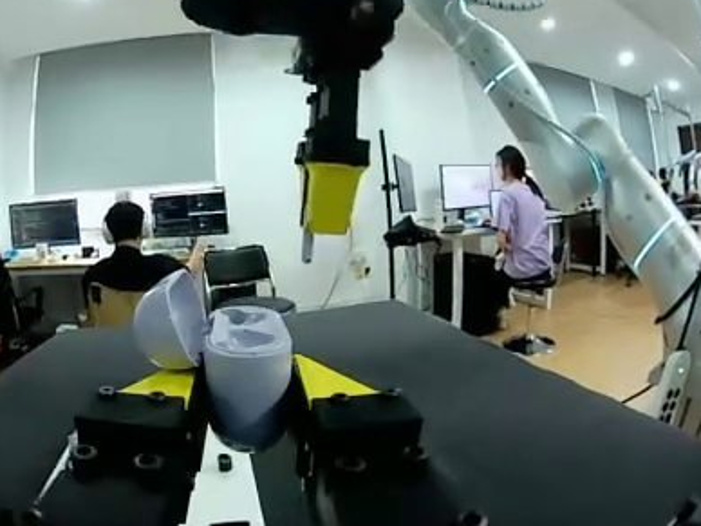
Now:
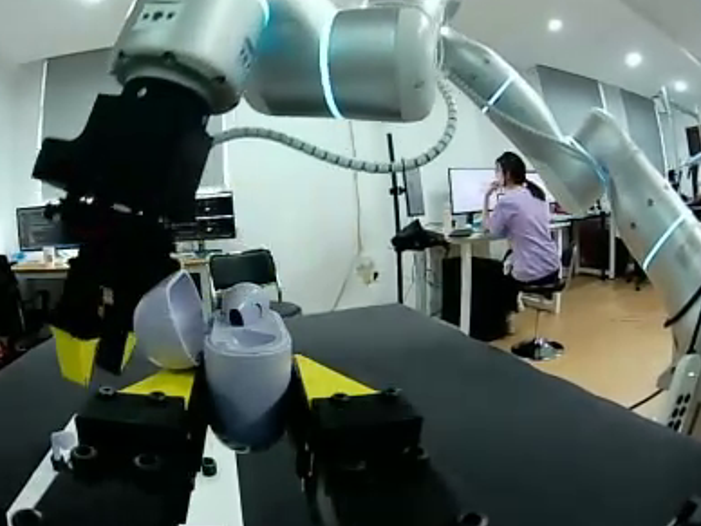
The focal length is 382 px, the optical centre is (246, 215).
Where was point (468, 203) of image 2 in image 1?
[460, 199]
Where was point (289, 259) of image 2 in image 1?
[282, 255]
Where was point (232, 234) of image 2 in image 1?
[224, 229]
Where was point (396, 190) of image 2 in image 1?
[388, 186]
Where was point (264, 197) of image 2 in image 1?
[256, 193]
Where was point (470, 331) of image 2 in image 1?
[462, 326]
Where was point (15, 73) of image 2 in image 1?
[8, 68]
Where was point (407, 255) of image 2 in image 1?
[399, 251]
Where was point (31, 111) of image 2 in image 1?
[24, 107]
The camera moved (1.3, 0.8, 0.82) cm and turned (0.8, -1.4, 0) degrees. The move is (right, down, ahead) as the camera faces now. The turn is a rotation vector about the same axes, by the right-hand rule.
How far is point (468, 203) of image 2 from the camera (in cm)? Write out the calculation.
In image 1: (460, 199)
Lens distortion: too large to triangulate
Depth ≈ 246.5 cm
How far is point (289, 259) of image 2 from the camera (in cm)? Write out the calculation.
In image 1: (282, 255)
Lens distortion: small
With the camera's turn undone = (282, 255) rotated by (-0.8, 1.4, 0) degrees = (292, 261)
Disparity in x = 292 - 289 = 3 px, too small to triangulate
Depth ≈ 294.6 cm
